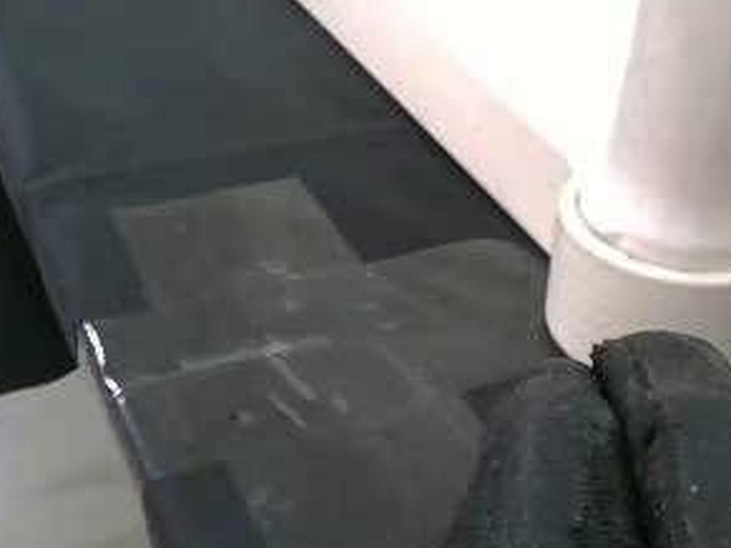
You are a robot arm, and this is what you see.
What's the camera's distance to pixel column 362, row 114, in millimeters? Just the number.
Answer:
349
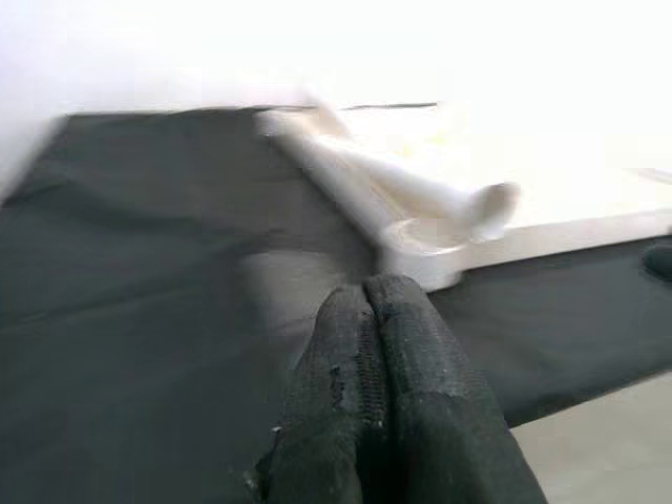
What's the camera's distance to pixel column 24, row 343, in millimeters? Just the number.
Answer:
245
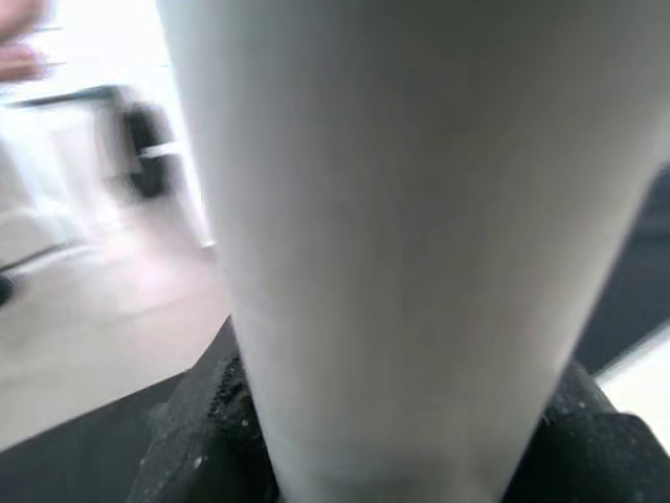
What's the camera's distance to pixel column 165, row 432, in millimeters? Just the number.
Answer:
59
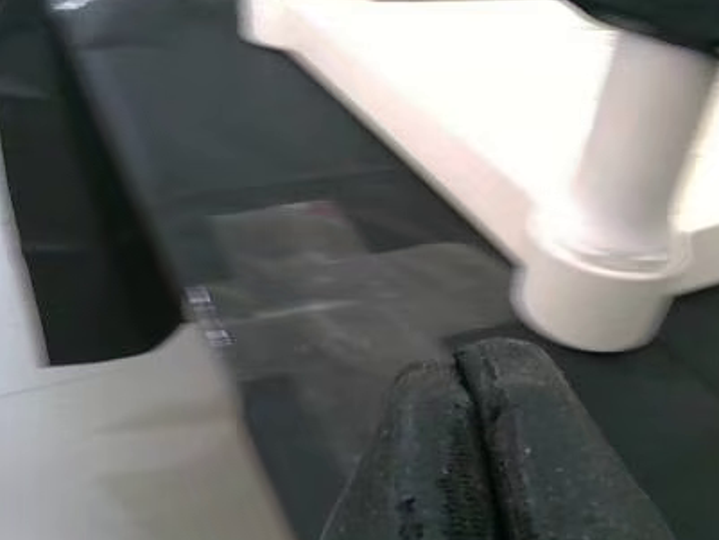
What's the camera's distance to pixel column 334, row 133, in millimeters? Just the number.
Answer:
389
